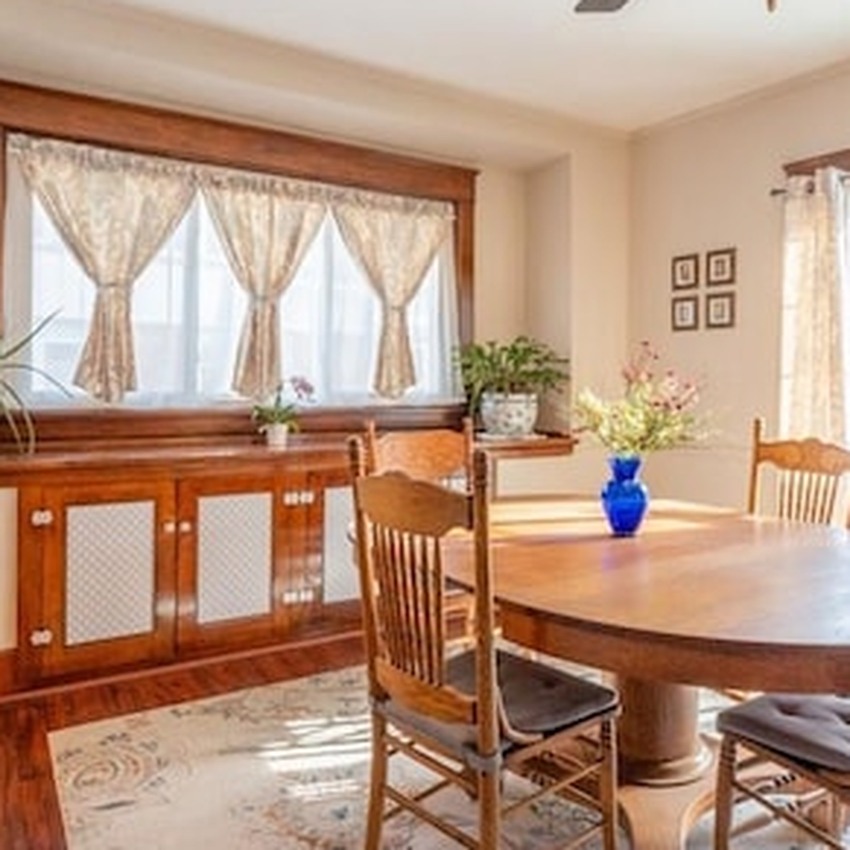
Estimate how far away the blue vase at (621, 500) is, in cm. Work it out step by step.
Endpoints: (616, 453), (630, 537)
Real size ~ 23.8 cm
Size in pixels = sqrt((630 - 616)**2 + (537 - 453)**2) = 85 px
Focal length ~ 800 px
Distance = focal length * real size / size in pixels = 800 * 23.8 / 85 = 224.0 cm
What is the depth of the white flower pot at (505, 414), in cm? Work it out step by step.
Endpoints: (478, 414), (539, 414)
Real size ~ 33.7 cm
Size in pixels = 539 - 478 = 61 px
Distance = focal length * real size / size in pixels = 800 * 33.7 / 61 = 442.0 cm
